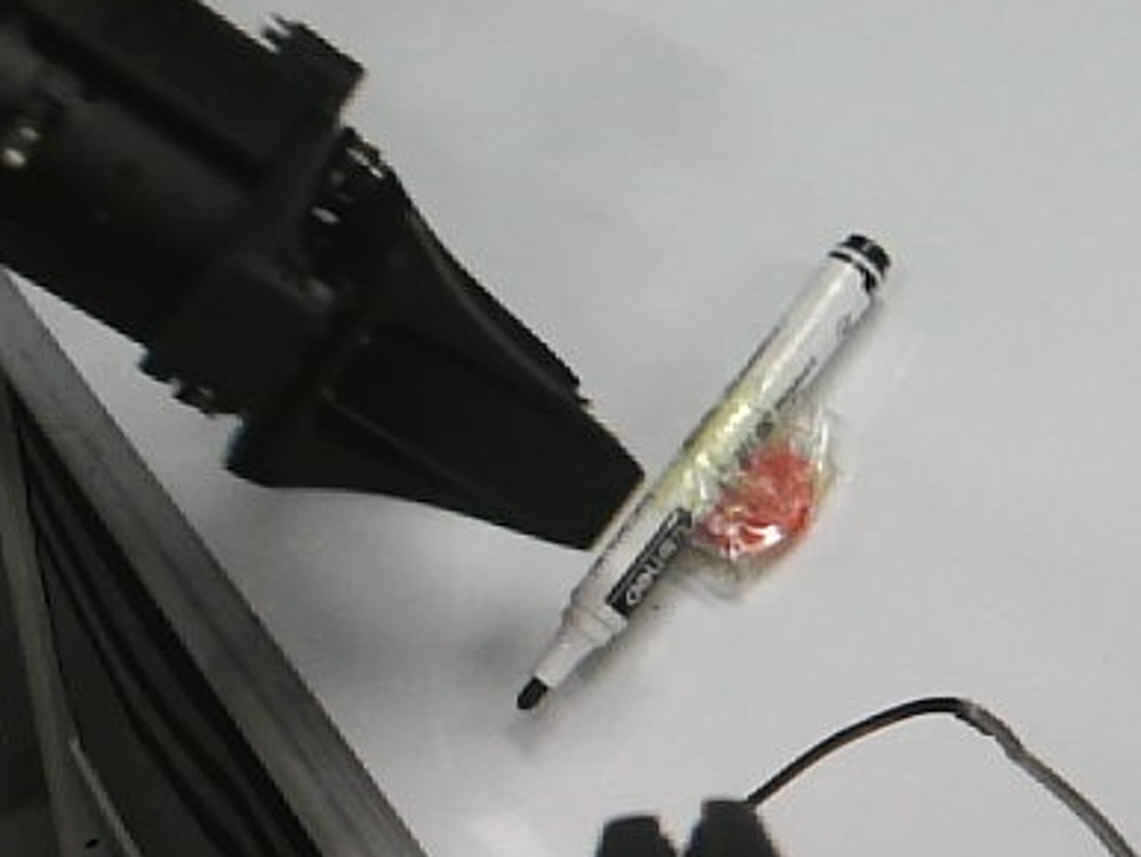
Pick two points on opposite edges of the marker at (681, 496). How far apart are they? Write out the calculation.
Physical size ≈ 14.0 cm
Edge pixels: (520, 706), (877, 242)
Apparent size = √((877 - 520)² + (706 - 242)²) = 585 px
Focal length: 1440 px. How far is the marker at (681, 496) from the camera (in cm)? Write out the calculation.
Distance from the camera = focal length × physical size / apparent size = 1440 × 14.0 / 585 = 34.5 cm
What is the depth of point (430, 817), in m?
0.354
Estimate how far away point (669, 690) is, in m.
0.344
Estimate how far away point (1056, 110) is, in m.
0.369
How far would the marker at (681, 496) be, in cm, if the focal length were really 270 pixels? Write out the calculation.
Distance from the camera = focal length × physical size / apparent size = 270 × 14.0 / 585 = 6.5 cm
